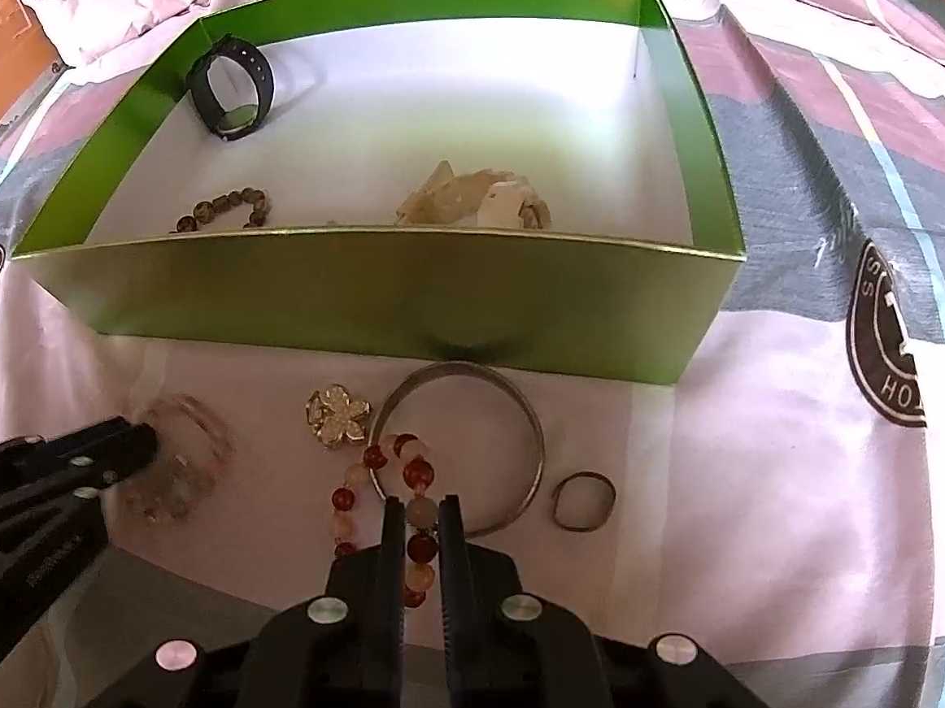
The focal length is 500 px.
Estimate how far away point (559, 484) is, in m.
0.157
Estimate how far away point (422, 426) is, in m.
0.173
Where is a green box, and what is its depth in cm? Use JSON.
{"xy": [620, 308], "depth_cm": 12.9}
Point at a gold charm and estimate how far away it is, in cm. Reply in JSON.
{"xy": [340, 418], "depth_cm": 17.6}
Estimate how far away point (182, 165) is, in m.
0.265
